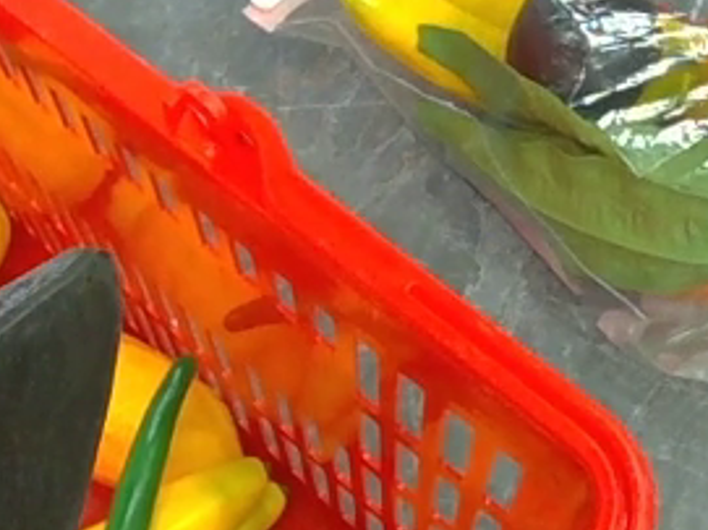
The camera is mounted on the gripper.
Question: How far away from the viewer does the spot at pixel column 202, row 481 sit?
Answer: 0.45 meters

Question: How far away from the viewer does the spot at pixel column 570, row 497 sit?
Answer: 0.26 meters

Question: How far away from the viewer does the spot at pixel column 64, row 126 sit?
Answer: 0.37 meters

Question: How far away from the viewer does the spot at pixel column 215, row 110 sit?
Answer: 0.29 meters

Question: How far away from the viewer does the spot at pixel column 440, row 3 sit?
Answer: 0.47 meters

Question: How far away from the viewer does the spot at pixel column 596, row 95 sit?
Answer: 0.44 meters

